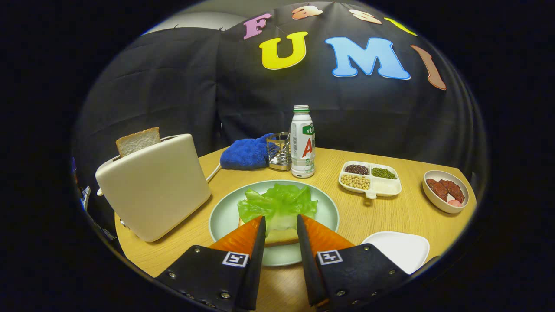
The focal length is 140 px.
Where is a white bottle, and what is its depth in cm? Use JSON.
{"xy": [301, 131], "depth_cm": 32.1}
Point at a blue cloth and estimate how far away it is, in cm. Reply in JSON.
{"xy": [245, 155], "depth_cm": 43.1}
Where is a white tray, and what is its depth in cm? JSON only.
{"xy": [384, 186], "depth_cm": 26.1}
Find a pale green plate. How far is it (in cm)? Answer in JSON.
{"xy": [226, 215], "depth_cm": 22.0}
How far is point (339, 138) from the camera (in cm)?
59.1
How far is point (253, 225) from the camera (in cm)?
11.8
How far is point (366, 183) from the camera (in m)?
0.28
